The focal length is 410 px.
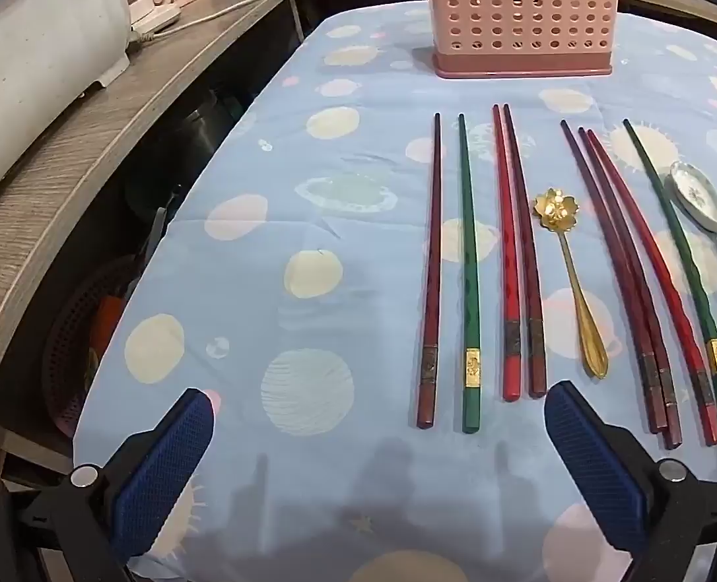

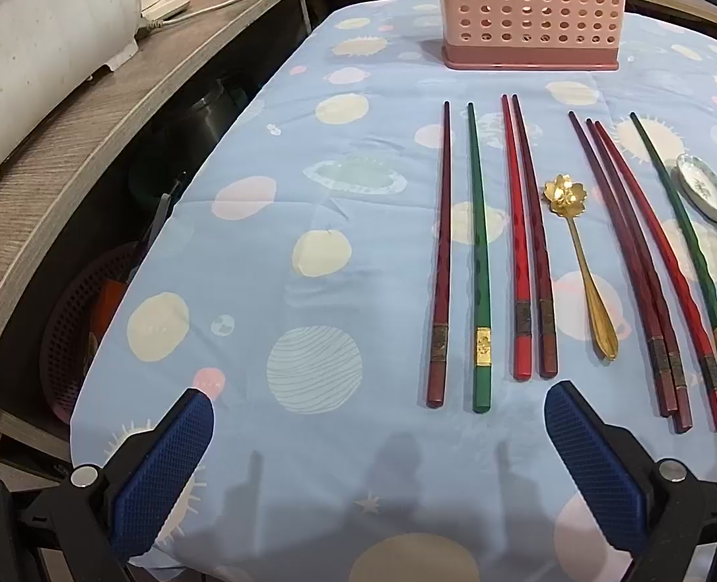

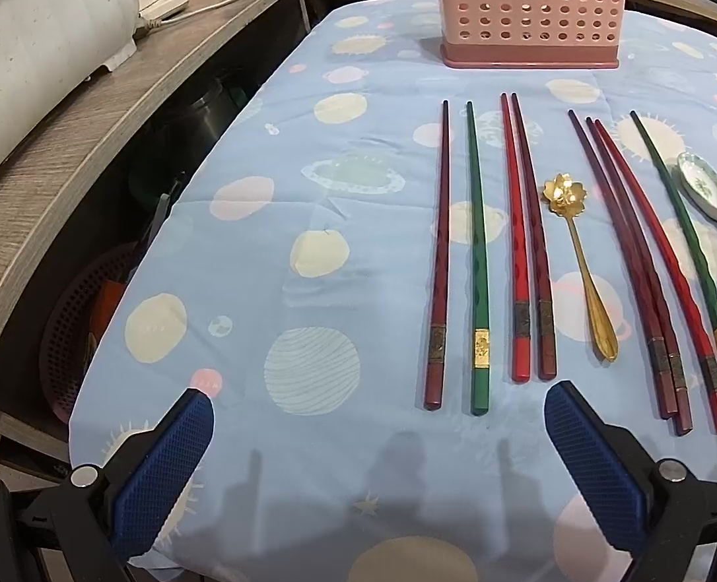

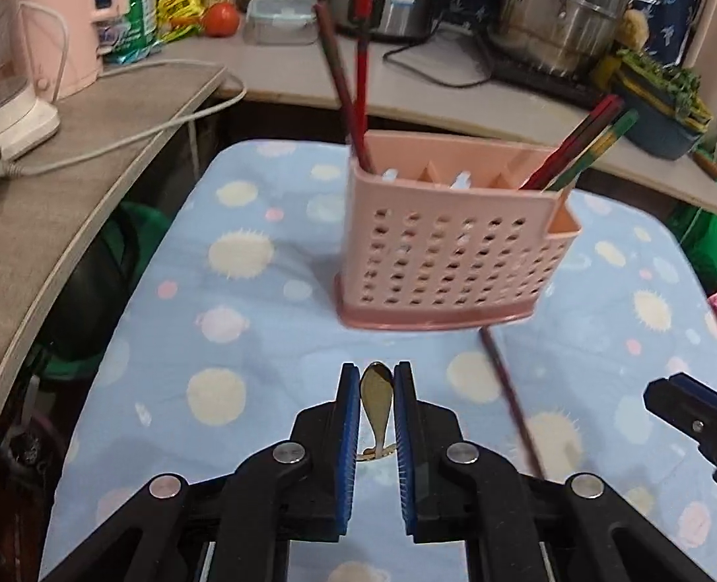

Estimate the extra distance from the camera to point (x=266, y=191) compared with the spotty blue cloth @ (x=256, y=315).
Point (x=266, y=191) is farther by 10.4 cm.
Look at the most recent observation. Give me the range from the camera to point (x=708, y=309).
39.8 cm from the camera.
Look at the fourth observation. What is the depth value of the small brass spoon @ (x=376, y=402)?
Roughly 12.5 cm.
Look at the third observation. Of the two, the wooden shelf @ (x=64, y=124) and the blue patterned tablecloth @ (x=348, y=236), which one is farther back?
The wooden shelf, it's more distant.
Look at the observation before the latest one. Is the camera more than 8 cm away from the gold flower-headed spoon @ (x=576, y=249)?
yes
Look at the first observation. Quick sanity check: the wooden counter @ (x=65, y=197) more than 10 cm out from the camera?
yes
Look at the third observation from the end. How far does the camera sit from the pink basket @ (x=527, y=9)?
About 27.2 cm.
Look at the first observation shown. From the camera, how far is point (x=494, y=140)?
That's 27.1 cm.
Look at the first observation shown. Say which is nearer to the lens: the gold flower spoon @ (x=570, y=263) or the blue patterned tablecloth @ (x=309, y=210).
Pretty sure it's the gold flower spoon.
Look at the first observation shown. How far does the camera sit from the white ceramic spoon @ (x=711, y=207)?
Around 19.6 cm.
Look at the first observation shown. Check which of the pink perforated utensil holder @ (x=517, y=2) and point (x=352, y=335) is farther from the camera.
It would be the pink perforated utensil holder @ (x=517, y=2).
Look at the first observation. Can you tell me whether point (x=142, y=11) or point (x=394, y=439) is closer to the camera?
Point (x=394, y=439), I think.
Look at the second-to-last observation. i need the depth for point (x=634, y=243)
Point (x=634, y=243) sits about 19.1 cm away.
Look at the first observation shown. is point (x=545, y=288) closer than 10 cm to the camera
no
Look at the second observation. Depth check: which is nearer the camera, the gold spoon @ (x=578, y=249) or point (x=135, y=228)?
Closer: the gold spoon @ (x=578, y=249)
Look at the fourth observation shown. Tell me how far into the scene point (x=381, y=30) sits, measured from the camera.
Somewhere near 68.2 cm.
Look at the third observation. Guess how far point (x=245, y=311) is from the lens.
21.6 cm.
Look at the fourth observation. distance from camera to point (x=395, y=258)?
Point (x=395, y=258) sits about 27.5 cm away.
